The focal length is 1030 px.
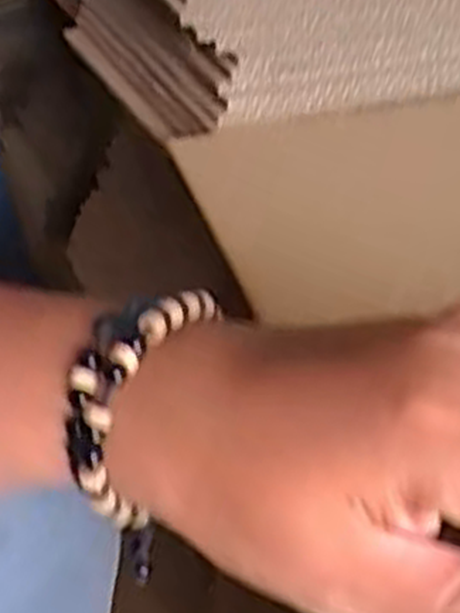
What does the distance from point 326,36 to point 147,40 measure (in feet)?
0.40

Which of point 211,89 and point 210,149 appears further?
point 210,149

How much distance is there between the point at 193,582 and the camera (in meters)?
0.78

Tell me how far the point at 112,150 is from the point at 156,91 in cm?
19.8

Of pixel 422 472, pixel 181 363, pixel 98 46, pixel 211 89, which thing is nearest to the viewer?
pixel 422 472

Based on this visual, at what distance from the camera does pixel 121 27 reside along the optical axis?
2.172 ft

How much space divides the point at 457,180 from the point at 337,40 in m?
0.11

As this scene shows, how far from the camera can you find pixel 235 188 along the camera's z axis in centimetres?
72.2

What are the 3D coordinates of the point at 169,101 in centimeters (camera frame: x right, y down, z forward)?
(-3.5, -12.0, 59.0)

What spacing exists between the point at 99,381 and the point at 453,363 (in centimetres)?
8.7

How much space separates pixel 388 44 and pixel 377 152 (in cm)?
8.0

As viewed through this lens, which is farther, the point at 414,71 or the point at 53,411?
the point at 414,71

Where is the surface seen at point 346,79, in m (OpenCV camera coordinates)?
(0.067, -0.130, 0.581)

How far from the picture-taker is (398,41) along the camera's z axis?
1.871 feet

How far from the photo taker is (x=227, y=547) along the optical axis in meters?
0.25

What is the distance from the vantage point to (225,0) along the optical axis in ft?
1.85

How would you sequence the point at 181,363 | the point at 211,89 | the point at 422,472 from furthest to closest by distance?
the point at 211,89 → the point at 181,363 → the point at 422,472

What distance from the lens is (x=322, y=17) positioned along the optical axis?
1.861 ft

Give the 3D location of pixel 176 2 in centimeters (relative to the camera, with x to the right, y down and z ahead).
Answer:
(-2.9, -16.4, 54.2)

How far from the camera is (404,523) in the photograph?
234 mm

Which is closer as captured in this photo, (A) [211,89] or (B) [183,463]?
(B) [183,463]

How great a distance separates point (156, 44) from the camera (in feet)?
2.03

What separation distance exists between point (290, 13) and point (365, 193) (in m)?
0.15
